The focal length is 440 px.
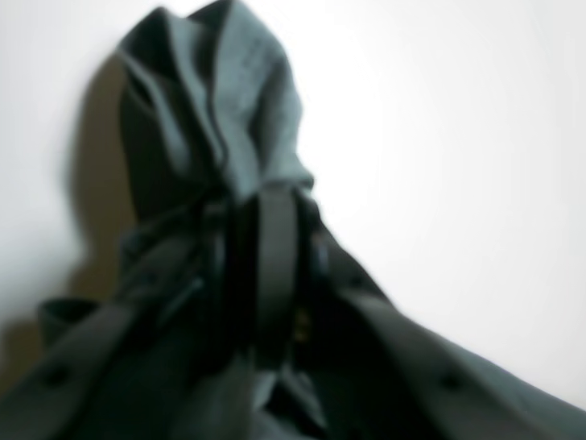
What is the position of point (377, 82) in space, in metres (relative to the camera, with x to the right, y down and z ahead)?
(0.035, -0.058, 0.192)

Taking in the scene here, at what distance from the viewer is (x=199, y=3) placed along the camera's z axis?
15.8cm

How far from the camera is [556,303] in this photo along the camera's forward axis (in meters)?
0.247

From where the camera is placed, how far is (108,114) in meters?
0.145

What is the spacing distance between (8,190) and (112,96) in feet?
0.151

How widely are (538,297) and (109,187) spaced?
0.219 metres

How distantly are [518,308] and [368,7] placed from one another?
6.46 inches

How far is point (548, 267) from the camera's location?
242 mm

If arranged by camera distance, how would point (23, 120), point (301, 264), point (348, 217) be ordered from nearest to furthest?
point (301, 264) < point (23, 120) < point (348, 217)

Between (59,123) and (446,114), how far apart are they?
162 millimetres

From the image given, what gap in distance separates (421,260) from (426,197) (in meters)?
0.029

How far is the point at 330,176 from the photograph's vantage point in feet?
0.600

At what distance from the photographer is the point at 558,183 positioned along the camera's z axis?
9.54 inches

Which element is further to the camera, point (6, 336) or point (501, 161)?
point (501, 161)

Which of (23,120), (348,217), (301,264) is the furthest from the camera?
(348,217)

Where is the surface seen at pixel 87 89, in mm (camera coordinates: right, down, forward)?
(-69, -44, 142)

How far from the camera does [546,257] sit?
241 millimetres

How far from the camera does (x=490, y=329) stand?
0.226 meters

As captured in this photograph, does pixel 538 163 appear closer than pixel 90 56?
No

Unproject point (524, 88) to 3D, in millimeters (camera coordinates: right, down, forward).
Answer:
(112, -64, 228)

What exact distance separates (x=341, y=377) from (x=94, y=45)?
0.430 ft

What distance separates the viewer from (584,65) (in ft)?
0.811

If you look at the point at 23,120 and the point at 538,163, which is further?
the point at 538,163
